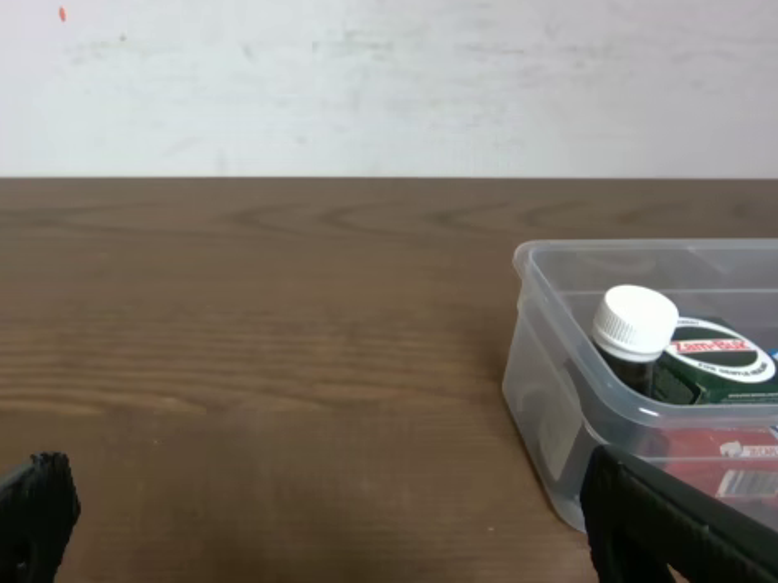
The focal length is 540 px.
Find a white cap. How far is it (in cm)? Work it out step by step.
Position in the image: (633, 327)
Edges: (621, 357), (648, 289)
Apparent size = √((648 - 621)² + (357 - 289)²) = 73 px
True size ≈ 3.3 cm
Distance from the camera = focal length × true size / apparent size = 540 × 3.3 / 73 = 24.4 cm
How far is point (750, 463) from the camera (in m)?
0.227
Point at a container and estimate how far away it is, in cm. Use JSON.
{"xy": [759, 283], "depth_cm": 32.6}
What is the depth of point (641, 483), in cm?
7.9
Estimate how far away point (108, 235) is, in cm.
49.4
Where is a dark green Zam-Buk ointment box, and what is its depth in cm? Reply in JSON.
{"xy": [714, 369], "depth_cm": 26.3}
